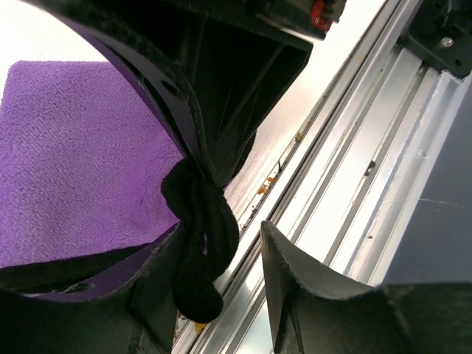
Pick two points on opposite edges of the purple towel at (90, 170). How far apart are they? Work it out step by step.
True size ≈ 11.9 cm
Edges: (90, 63), (90, 254)
Size in pixels = 254 − 63 = 191 px
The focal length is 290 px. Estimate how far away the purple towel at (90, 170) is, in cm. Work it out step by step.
Depth = focal length × true size ÷ size in pixels = 290 × 11.9 ÷ 191 = 18.1 cm
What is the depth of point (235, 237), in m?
0.15
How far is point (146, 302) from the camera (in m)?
0.07
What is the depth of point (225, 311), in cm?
18.3
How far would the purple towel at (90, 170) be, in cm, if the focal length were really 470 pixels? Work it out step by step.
Depth = focal length × true size ÷ size in pixels = 470 × 11.9 ÷ 191 = 29.3 cm
